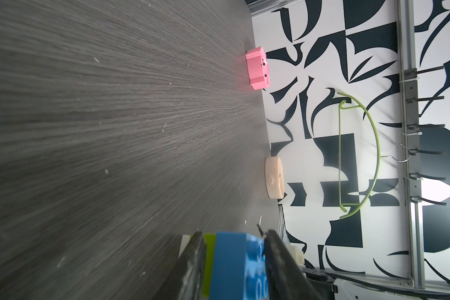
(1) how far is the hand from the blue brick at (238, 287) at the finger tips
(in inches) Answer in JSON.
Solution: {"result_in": 0.8}
